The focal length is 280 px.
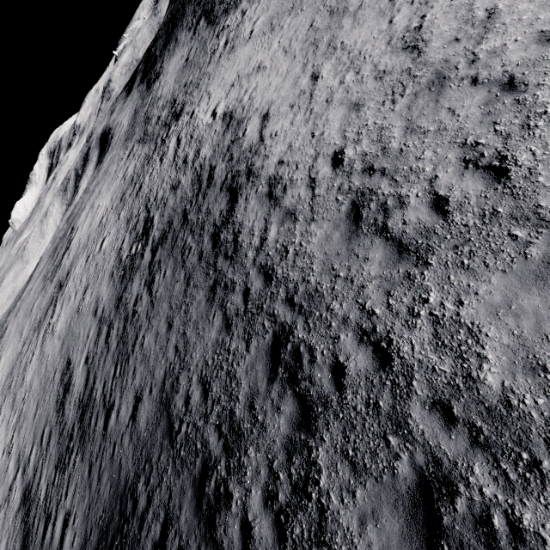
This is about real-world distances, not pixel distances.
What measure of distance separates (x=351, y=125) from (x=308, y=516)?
33.1 feet

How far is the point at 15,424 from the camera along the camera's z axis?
23500 mm

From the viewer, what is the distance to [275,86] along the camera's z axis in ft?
45.8

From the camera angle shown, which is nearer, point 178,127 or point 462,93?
point 462,93

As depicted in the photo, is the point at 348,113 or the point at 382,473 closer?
the point at 382,473

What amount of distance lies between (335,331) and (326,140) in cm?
651

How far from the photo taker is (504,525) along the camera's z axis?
3.57m

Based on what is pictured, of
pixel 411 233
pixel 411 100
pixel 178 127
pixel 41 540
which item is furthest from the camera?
pixel 178 127

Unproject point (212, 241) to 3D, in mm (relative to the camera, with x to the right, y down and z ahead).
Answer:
(-2662, -1450, 11750)

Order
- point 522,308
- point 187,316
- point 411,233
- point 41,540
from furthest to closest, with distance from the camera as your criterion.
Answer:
point 41,540 → point 187,316 → point 411,233 → point 522,308

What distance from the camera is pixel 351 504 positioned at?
487 cm

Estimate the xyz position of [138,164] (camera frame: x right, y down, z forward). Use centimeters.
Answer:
(-1423, -1154, 2873)

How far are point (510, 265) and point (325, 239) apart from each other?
3.98m

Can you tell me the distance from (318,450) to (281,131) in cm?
1126

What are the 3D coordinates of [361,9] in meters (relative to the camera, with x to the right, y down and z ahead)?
(3.61, -11.08, 11.49)

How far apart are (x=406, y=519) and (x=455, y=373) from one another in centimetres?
238

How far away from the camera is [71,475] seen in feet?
46.7

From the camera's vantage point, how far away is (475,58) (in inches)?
262

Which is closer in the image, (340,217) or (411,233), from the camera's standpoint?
(411,233)

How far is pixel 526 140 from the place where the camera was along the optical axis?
16.8 ft

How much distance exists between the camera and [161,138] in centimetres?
2652

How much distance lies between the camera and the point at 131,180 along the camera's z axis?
90.9 ft

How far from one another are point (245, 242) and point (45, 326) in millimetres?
28656
